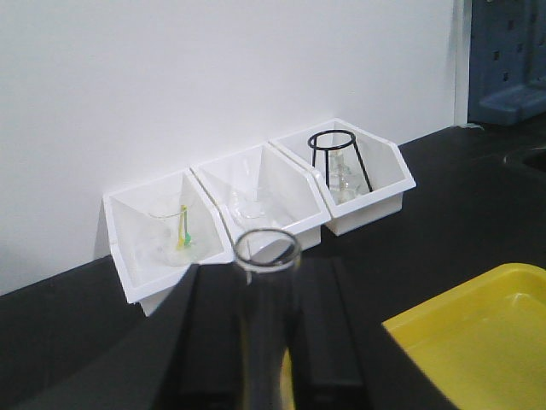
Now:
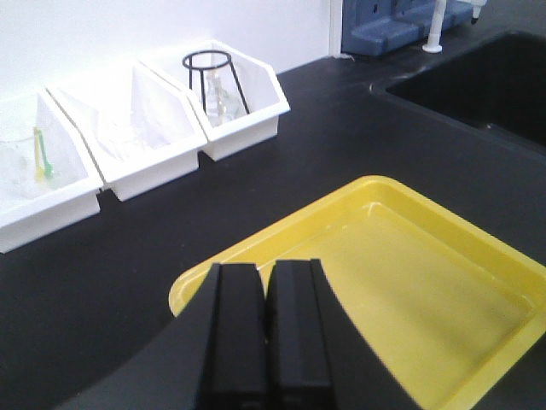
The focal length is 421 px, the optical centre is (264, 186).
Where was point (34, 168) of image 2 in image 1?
[177, 239]
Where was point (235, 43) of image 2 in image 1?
[356, 119]
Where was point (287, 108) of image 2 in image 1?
[413, 185]
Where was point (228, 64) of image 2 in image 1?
[351, 143]
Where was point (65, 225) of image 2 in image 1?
hidden
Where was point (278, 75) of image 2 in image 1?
[401, 149]
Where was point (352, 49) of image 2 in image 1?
[481, 118]
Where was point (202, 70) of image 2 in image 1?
[327, 150]
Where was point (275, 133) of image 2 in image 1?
[399, 209]
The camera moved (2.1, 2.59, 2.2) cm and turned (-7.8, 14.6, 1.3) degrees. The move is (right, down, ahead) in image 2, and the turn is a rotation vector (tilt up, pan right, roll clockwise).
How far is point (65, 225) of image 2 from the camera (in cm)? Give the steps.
Same point in image 1: hidden, so can't triangulate
Depth by eye ≈ 56.9 cm
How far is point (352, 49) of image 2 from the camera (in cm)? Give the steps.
Same point in image 1: (481, 118)
Lens distortion: small
Without the rotation = (481, 118) rotated by (7.8, -14.6, -1.3) degrees = (361, 63)
Disparity in y = 63 - 49 = 14 px
Pixels from centre = 63 - 186 = -123 px
Depth = (focal length × move down - pixels from centre × move ahead) / disparity = (421 × 2.59 - (-123) × 2.2) / 14 = (1090.39 - (-270.6)) / 14 = 1360.99 / 14 = 97.2 cm
